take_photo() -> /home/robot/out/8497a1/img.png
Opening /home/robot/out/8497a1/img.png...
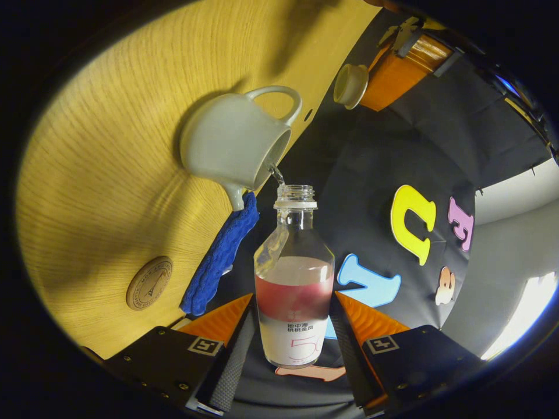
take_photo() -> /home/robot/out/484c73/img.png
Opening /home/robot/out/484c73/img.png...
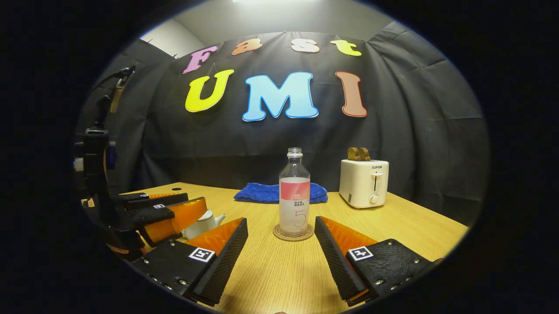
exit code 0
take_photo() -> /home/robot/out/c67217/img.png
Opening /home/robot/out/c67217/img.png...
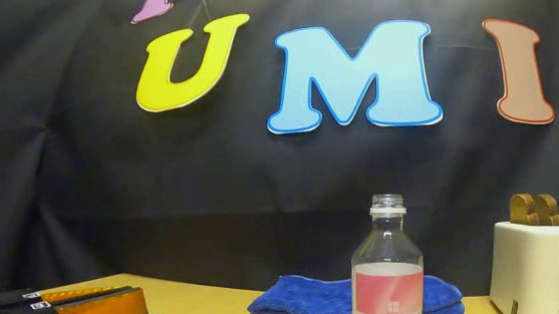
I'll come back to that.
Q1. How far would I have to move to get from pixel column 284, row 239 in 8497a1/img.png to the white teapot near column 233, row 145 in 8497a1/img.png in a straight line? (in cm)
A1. 7.6 centimetres

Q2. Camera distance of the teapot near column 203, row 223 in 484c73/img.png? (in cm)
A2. 18.7 centimetres

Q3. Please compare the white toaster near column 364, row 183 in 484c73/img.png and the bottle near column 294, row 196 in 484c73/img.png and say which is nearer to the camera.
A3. the bottle

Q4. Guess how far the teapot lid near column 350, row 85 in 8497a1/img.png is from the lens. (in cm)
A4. 13.2 centimetres

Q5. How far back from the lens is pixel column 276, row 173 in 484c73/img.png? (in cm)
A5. 64.5 centimetres

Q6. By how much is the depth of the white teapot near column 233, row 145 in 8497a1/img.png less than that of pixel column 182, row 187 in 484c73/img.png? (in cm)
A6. 55.2 centimetres

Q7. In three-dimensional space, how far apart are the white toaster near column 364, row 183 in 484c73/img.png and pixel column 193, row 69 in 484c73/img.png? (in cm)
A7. 126.5 centimetres

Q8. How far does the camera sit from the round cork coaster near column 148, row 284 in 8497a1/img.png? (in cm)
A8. 14.2 centimetres

